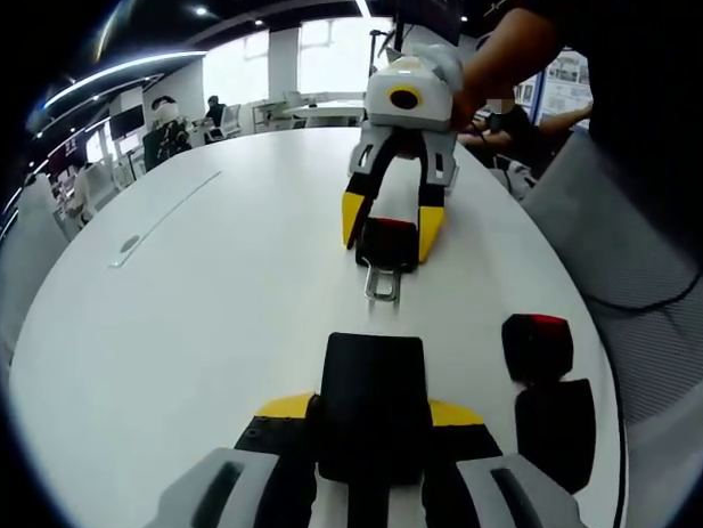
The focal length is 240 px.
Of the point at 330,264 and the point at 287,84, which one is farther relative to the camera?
the point at 287,84

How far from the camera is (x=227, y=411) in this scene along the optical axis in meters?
0.110

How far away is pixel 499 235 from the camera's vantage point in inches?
9.77

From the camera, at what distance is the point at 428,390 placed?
123mm

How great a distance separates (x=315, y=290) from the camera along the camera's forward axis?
18.2cm

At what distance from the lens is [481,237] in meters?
0.241

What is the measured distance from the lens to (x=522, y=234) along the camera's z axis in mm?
255

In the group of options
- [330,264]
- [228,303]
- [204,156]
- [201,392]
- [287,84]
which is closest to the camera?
[201,392]

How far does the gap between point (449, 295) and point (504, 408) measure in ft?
0.319

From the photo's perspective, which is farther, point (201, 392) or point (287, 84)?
point (287, 84)

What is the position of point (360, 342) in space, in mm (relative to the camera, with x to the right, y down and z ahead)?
(4, 37, 111)

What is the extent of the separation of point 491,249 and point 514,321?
4.47 inches

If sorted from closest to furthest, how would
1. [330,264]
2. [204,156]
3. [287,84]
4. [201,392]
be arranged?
[201,392] < [330,264] < [204,156] < [287,84]

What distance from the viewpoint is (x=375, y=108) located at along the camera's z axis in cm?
18.5

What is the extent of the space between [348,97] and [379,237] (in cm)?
486.7

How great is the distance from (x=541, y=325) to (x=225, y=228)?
1.019 ft

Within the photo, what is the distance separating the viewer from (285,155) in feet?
1.535

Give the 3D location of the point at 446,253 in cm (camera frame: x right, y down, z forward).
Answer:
(8.9, -1.1, 21.7)

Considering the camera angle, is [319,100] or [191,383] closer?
[191,383]

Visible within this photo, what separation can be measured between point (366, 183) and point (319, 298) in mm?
112

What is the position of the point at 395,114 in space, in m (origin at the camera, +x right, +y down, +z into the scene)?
(0.037, -0.135, 0.184)

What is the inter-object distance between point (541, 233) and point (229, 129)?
149.13 inches

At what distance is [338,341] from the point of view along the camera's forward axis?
0.371 ft
